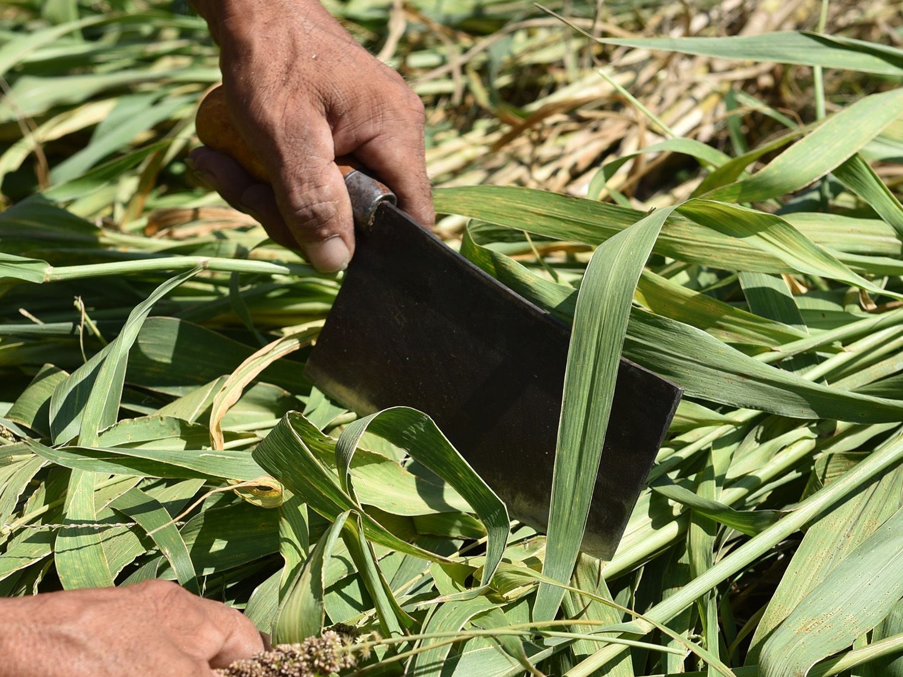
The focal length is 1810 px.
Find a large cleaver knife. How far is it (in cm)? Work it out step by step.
Position in the image: (464, 356)
Endpoints: (198, 127), (637, 498)
Size in the image = sqrt((637 - 198)^2 + (498 - 127)^2) = 575 px
Real size: about 26.2 cm
Depth = focal length * real size / size in the image = 1810 * 26.2 / 575 = 82.5 cm
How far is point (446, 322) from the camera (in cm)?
83.0
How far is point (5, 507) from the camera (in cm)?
83.0
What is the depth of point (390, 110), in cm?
90.8
